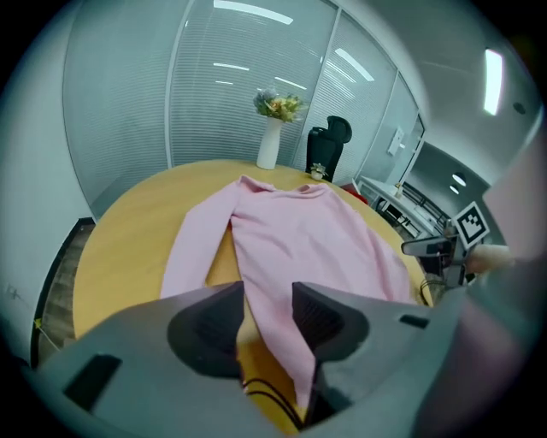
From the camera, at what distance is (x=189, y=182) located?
35.1 cm

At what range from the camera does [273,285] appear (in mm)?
164

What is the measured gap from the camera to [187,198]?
0.290 meters

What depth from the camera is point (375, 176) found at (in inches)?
70.85

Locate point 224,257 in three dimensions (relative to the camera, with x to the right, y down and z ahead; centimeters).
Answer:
(-7.3, 6.1, 19.2)

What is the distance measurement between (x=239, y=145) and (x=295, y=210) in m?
0.916

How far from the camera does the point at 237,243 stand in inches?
7.76

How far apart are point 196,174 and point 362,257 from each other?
55.9cm

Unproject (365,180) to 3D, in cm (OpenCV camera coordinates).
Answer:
(114.0, -47.1, 132.1)

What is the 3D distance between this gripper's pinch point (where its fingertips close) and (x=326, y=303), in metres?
0.056

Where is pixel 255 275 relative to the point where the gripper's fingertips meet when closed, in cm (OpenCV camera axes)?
(-2.9, 2.5, 6.0)

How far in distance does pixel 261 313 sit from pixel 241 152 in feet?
3.662

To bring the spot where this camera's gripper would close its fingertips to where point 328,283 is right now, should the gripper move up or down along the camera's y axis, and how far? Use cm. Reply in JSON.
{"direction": "down", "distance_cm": 4.7}

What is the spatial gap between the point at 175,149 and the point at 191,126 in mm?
212

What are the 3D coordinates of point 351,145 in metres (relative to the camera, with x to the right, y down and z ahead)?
(0.962, -0.873, 1.270)

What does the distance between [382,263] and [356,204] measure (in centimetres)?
39.4

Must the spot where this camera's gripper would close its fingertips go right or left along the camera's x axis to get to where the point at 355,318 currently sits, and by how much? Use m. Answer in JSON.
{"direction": "right", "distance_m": 0.029}

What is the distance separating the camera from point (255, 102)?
1.385 ft

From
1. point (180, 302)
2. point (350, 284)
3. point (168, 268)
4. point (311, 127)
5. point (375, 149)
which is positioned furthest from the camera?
point (375, 149)

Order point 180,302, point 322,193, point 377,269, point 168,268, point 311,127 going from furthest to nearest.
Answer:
1. point 311,127
2. point 322,193
3. point 377,269
4. point 168,268
5. point 180,302

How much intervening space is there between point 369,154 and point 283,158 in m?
1.343

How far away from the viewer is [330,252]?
240 millimetres

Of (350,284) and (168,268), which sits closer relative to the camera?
(168,268)

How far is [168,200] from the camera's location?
265mm

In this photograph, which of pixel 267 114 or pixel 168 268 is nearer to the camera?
pixel 168 268

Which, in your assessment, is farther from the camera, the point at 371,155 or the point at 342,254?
the point at 371,155

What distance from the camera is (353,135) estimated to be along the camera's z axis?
3.884 ft
